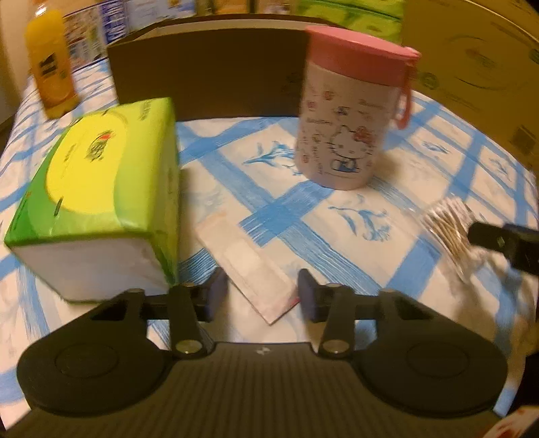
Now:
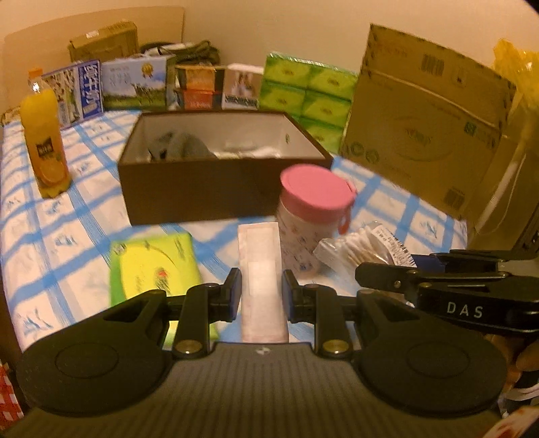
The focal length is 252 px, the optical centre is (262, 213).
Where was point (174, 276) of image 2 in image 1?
[120, 136]
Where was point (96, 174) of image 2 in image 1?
[105, 91]
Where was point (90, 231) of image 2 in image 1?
hidden
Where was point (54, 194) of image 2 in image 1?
[58, 115]
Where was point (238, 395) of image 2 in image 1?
on the gripper
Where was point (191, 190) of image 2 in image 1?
[194, 72]
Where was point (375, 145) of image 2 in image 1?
[432, 67]
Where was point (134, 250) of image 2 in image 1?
[89, 118]
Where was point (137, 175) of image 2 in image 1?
[128, 57]
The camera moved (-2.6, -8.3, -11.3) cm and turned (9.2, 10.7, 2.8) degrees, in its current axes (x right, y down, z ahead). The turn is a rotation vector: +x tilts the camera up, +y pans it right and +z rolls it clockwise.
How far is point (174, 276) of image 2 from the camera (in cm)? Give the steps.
Same point in image 1: (120, 136)
Lens distortion: too large to triangulate
Depth by eye ≈ 23.1 cm
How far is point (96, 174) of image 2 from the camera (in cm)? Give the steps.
Same point in image 1: (105, 91)
Lens distortion: too large to triangulate
Depth by eye ≈ 47.7 cm
